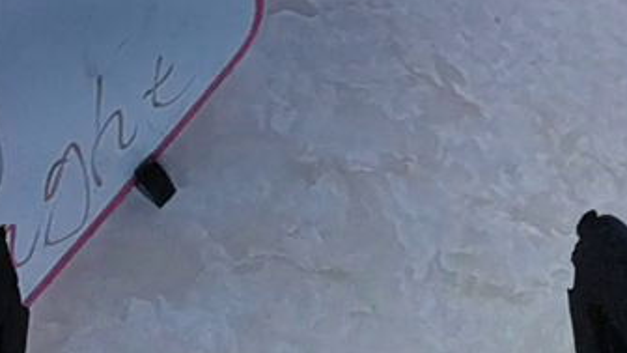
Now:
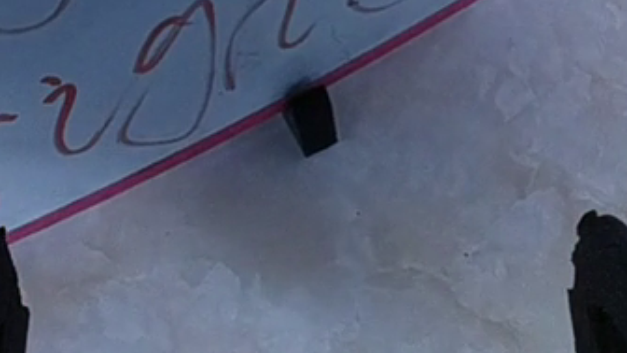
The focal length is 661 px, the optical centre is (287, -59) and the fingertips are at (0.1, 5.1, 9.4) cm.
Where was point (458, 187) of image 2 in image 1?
[267, 191]
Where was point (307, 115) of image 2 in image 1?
[151, 181]
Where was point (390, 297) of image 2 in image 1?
[253, 278]
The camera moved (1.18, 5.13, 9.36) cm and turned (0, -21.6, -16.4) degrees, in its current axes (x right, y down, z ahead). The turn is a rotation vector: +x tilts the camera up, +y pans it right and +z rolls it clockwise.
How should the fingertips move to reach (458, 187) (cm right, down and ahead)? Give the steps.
Match in image 1: (267, 191)
Lens distortion: large, but it mostly cancels out here
Corrected for the turn = (267, 191) rotated by (0, 21.6, 16.4) degrees = (446, 221)
Parallax in y = 221 − 187 = 34 px
Pixels from centre = 221 − (-59) = 280 px
Depth = (focal length × move down − pixels from centre × move ahead) / parallax = (661 × 5.13 − 280 × 9.36) / 34 = (3390.93 − 2620.8) / 34 = 770.13 / 34 = 22.7 cm
Right of the camera ≈ 6.3 cm
Down from the camera ≈ 9.0 cm
From the fingertips = (right, down, depth) − fingertips = (6.3, 9.0, 22.7) − (0.1, 5.1, 9.4) = (6.2, 3.9, 13.3) cm
If I closed now, would that point be between the fingertips? no
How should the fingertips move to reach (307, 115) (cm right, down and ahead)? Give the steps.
Match in image 1: (151, 181)
Lens distortion: too large to triangulate
Depth by eye ≈ 21.5 cm
Right of the camera = (x − centre x) × depth / focal length = (307 − 287) × 21.5 / 661 = 0.7 cm
Down from the camera = (y − centre y) × depth / focal length = (115 − (-59)) × 21.5 / 661 = 5.7 cm
From the fingertips = (right, down, depth) − fingertips = (0.7, 5.7, 21.5) − (0.1, 5.1, 9.4) = (0.6, 0.6, 12.1) cm
If I closed now, would that point be between the fingertips? no
